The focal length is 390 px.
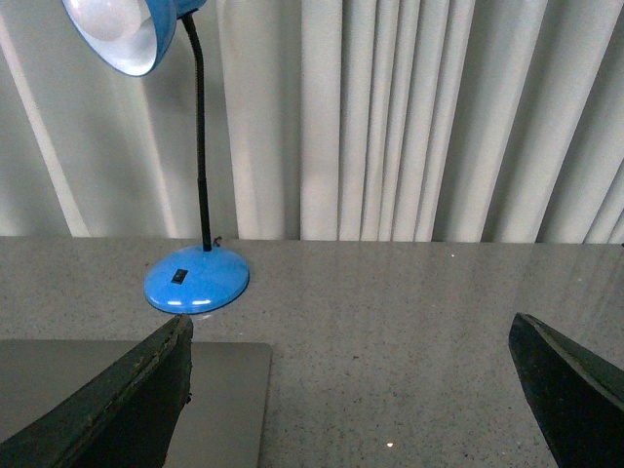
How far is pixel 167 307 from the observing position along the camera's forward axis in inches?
18.19

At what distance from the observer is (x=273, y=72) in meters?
0.494

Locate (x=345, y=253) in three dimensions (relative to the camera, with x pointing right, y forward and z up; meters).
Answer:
(0.049, 0.581, -0.023)

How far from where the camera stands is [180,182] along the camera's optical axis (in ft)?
1.877

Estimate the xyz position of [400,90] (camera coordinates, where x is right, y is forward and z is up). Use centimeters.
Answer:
(10.9, 48.1, 18.5)

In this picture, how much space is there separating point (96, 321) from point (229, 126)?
298 millimetres

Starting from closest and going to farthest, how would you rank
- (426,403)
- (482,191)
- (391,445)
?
(391,445), (426,403), (482,191)

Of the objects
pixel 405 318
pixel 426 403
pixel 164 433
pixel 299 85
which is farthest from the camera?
pixel 299 85

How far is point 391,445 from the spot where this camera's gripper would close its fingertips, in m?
0.280

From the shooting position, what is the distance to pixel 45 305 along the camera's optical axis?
1.562 feet

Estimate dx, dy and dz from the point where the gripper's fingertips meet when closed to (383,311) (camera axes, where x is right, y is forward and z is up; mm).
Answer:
(79, 372, -66)

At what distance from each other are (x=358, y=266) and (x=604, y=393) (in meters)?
0.482

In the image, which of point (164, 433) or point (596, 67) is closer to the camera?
point (164, 433)

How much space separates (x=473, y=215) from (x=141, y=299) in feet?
1.608

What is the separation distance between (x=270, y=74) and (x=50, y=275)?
0.406 meters

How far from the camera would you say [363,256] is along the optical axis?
573 millimetres

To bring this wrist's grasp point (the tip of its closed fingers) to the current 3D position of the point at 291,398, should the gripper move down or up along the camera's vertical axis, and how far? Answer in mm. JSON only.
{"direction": "down", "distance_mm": 129}

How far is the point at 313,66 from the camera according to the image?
1.551 ft

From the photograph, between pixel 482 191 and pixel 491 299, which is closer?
pixel 491 299

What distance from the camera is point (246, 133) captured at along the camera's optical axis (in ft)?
1.710

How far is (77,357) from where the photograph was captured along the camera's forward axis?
0.396 m

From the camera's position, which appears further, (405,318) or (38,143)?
(38,143)

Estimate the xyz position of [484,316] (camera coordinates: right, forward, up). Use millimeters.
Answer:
(207, 466, -94)

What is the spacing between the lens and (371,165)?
0.541 meters

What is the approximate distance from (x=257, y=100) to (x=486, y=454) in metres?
0.456

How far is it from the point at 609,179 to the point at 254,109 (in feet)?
1.676

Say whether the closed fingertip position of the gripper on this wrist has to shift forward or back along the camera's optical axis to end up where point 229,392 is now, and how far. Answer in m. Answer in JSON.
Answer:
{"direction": "forward", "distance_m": 0.262}
